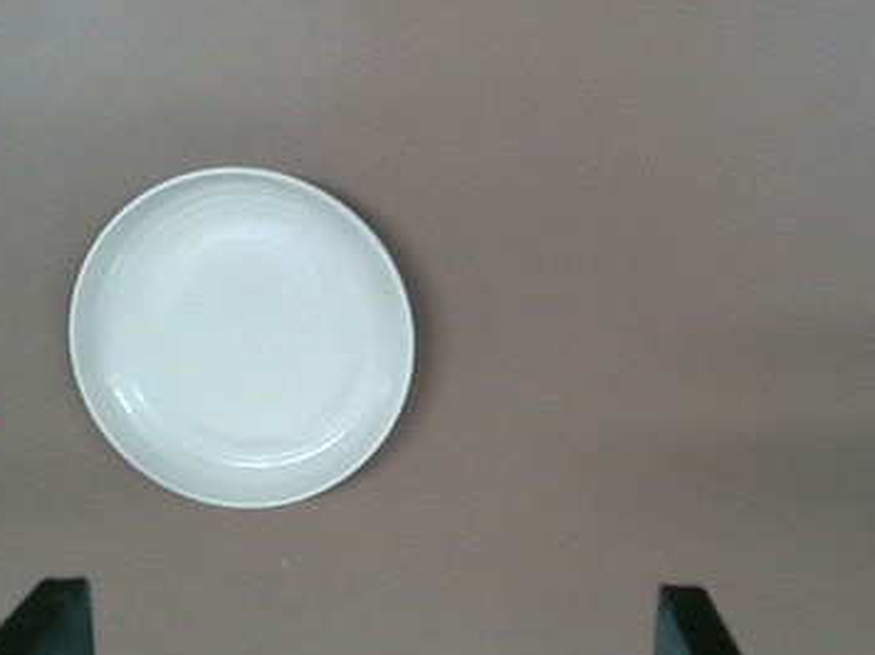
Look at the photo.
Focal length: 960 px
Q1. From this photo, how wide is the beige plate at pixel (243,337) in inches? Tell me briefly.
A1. The beige plate at pixel (243,337) is roughly 7.8 in across.

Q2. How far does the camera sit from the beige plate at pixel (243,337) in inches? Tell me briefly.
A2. The z-distance from the camera to the beige plate at pixel (243,337) is 22.2 in.

